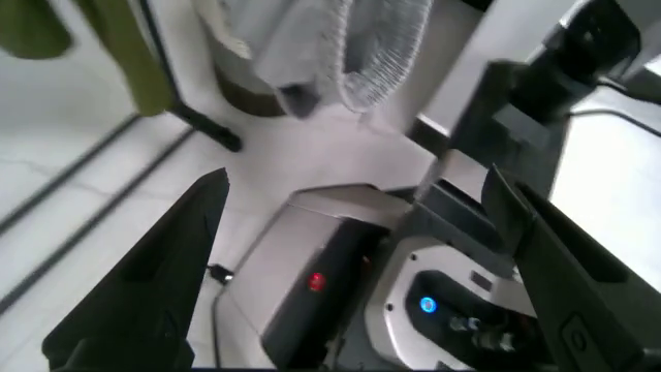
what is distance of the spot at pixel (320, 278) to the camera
approximately 54.6 cm
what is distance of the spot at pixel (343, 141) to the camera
approximately 99.8 cm
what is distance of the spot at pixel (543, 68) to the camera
approximately 42.2 cm
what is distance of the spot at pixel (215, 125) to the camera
approximately 91.6 cm
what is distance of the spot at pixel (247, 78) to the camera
approximately 77.8 cm
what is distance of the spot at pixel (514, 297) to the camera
approximately 35.0 cm
